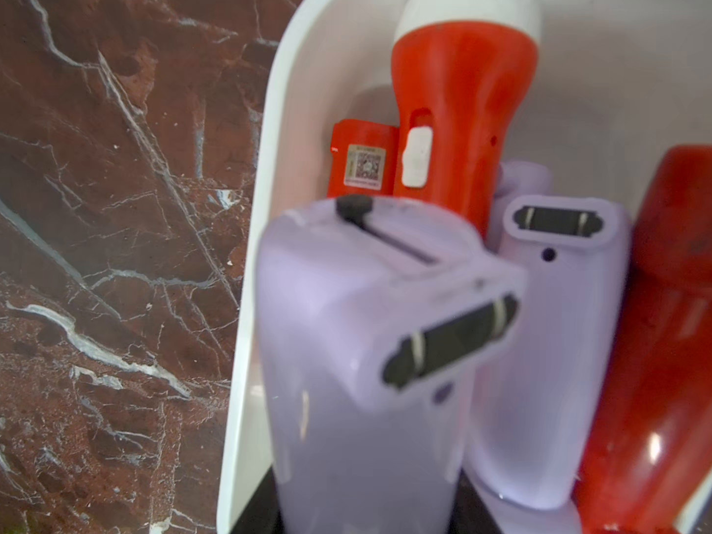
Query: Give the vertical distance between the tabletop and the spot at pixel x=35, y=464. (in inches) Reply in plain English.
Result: Its height is 0.0 in.
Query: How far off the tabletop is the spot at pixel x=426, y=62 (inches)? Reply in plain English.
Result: Its height is 2.2 in.
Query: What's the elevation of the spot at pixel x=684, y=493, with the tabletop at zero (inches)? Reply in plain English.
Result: It's 3.0 in up.
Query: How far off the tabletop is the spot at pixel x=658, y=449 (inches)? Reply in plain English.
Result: It's 3.1 in up.
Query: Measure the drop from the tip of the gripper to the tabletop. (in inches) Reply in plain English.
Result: The drop is 3.5 in.
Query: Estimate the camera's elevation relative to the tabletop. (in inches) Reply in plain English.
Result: It's 6.7 in up.
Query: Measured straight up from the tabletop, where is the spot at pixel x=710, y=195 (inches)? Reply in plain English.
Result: It's 3.2 in up.
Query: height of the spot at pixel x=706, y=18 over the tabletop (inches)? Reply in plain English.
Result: Its height is 2.4 in.
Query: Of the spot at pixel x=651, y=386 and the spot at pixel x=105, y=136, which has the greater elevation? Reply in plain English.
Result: The spot at pixel x=651, y=386 is higher.
